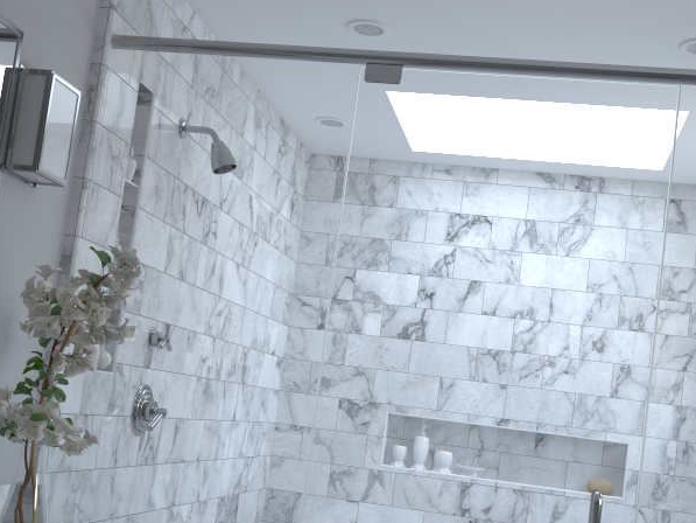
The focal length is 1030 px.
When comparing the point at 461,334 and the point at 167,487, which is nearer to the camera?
the point at 167,487

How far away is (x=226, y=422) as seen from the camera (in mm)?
6383

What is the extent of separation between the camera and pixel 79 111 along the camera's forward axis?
287 cm

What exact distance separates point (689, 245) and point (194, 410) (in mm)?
3719

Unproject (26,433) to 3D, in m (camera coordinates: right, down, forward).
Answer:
(-0.74, 0.39, 2.35)

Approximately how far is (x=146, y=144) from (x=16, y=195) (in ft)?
13.7

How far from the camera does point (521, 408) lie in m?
6.74

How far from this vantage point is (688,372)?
686cm

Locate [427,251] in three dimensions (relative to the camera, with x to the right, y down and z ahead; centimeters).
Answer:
(58, -7, 751)

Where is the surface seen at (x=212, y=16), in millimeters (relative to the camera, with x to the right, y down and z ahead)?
(-461, -831, 3577)

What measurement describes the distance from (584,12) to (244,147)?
14.6ft

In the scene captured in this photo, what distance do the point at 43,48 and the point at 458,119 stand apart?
18.2 ft

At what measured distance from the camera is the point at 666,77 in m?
2.64

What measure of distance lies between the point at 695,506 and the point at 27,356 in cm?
495

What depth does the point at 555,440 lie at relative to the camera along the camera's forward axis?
264 inches

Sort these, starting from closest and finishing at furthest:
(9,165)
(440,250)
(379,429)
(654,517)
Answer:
(9,165), (654,517), (379,429), (440,250)

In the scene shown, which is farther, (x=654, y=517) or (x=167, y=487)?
(x=654, y=517)

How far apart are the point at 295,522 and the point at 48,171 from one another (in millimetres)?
4512

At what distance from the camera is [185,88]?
7101 millimetres

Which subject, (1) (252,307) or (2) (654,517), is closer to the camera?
(2) (654,517)

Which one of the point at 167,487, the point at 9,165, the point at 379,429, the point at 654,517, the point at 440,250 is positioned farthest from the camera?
the point at 440,250

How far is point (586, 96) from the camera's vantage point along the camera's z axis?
706cm

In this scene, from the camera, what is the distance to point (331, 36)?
3.61 m
